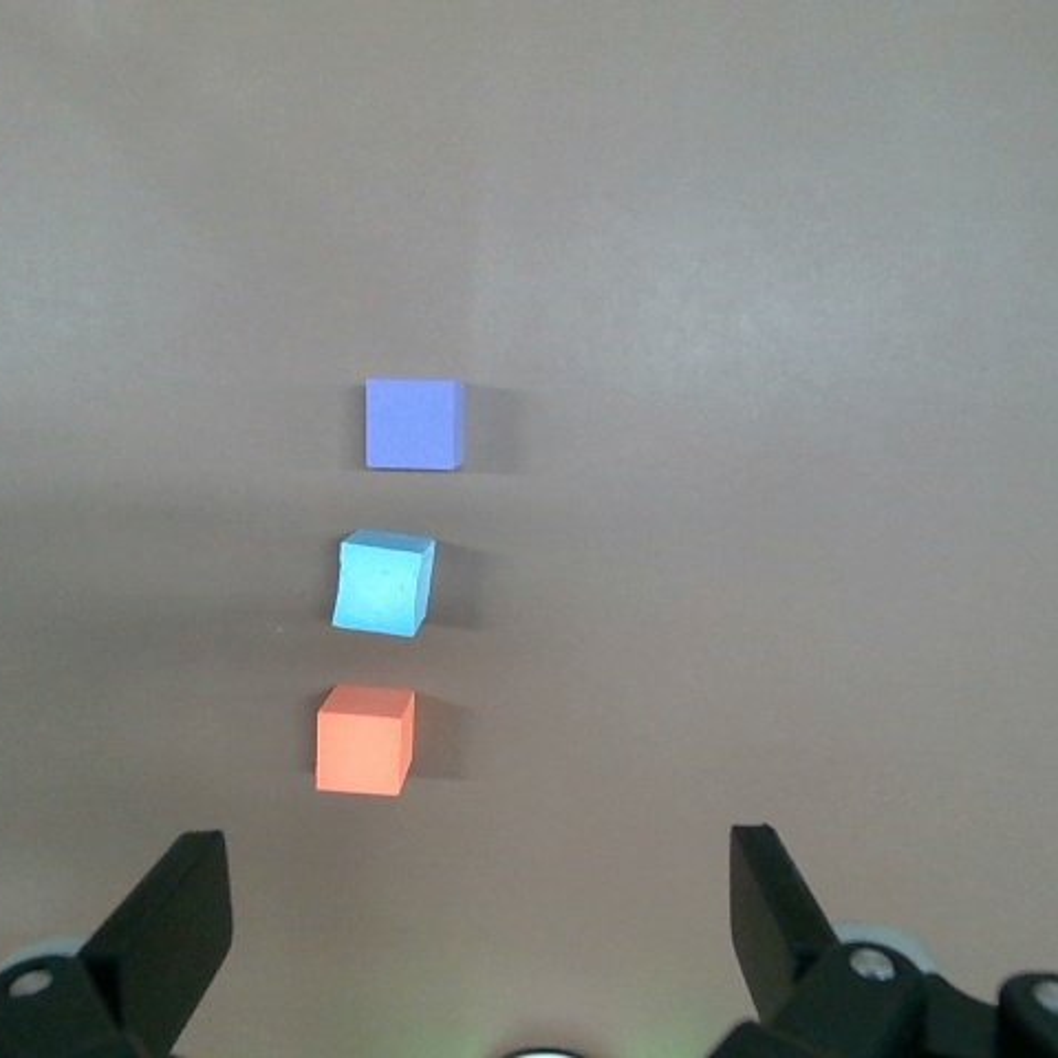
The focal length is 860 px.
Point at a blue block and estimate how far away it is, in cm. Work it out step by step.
Location: (386, 567)
Edge pixels: (377, 630), (390, 534)
Apparent size = sqrt((390 - 377)**2 + (630 - 534)**2) = 97 px
Actual size ~ 6.9 cm
Distance = focal length * actual size / apparent size = 860 * 6.9 / 97 = 61.2 cm
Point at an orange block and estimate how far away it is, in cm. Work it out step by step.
Location: (362, 721)
Edge pixels: (361, 791), (368, 685)
Apparent size = sqrt((368 - 361)**2 + (791 - 685)**2) = 106 px
Actual size ~ 7.9 cm
Distance = focal length * actual size / apparent size = 860 * 7.9 / 106 = 64.1 cm
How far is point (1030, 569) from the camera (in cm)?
62.9
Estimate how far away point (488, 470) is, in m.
0.636
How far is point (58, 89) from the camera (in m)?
0.603
